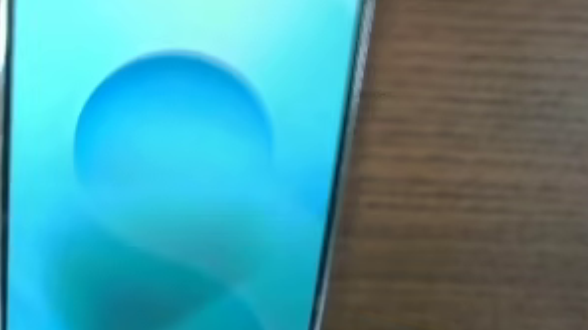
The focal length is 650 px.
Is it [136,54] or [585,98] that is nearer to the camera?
[136,54]

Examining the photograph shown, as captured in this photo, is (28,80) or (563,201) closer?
(28,80)

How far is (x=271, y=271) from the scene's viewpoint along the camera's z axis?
140 millimetres

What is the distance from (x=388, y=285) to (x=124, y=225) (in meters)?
0.07

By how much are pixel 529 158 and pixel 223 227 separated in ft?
0.24

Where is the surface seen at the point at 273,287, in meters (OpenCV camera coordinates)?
(-0.005, 0.026, 0.141)

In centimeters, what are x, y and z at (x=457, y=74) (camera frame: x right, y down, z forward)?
(3.5, -2.0, 14.7)

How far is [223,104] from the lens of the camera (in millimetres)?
129

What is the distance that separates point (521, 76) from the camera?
150 millimetres

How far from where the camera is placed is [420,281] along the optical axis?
6.22 inches

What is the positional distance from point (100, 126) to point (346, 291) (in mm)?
70

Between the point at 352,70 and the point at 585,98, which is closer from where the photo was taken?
the point at 352,70

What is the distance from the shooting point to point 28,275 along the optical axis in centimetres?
13.0

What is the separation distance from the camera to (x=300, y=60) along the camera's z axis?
0.423ft

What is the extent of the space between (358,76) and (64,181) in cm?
6.6

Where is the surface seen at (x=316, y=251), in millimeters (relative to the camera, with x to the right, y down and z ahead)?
(4, 19, 141)

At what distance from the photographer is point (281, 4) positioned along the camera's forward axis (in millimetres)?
125

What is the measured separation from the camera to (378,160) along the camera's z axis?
0.486 ft

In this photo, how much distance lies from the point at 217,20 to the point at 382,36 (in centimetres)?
3.7

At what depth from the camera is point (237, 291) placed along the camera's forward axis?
0.14m

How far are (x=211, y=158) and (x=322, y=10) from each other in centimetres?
3.6
